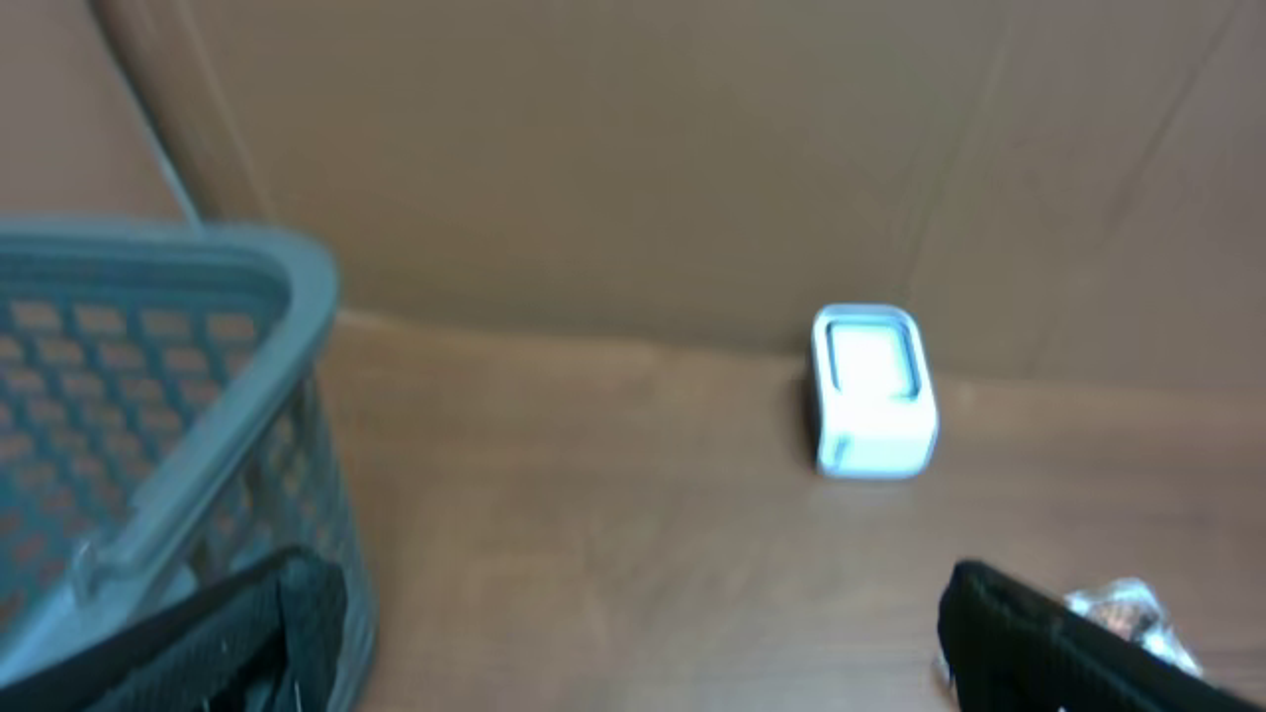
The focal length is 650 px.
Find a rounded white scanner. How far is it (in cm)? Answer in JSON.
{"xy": [867, 364], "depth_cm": 54.0}
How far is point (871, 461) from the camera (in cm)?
53.2
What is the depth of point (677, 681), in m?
0.423
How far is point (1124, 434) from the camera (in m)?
0.582
